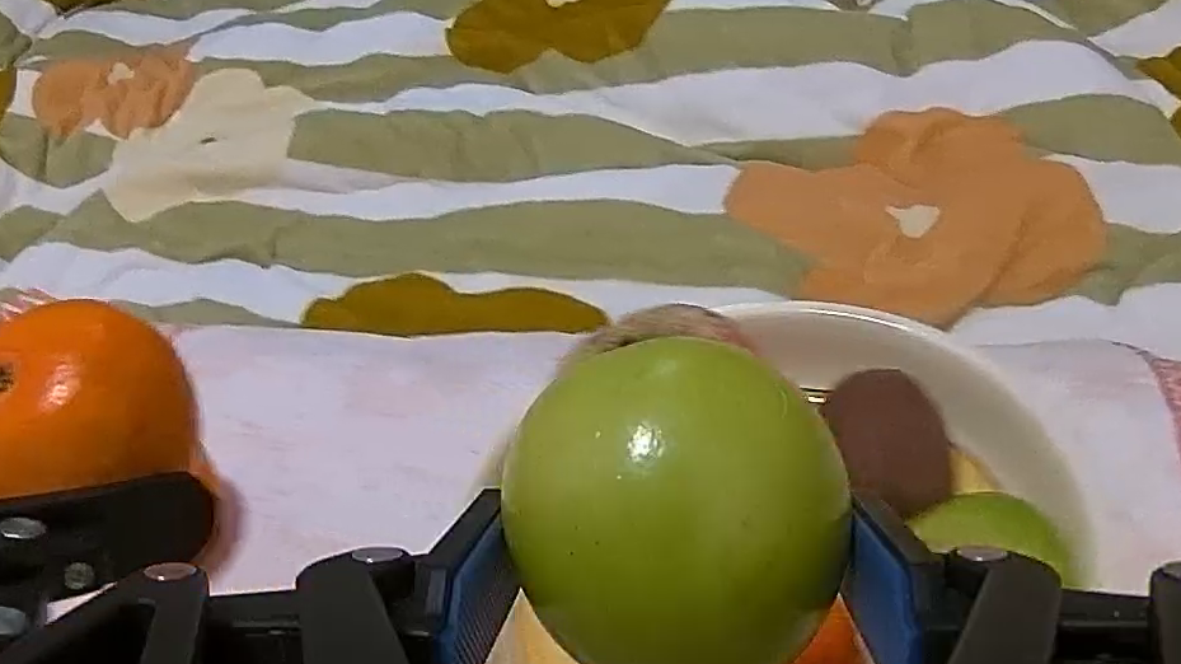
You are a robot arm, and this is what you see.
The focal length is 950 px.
Query: Which direction, right or left as seen in the image, should the green apple be nudged to get it farther from the orange seen at 71,400?
A: right
B: left
Result: A
Query: To make the orange seen at 71,400's bounding box enclose the green apple as well, do you extend it on the right or left side?
A: right
B: left
Result: A
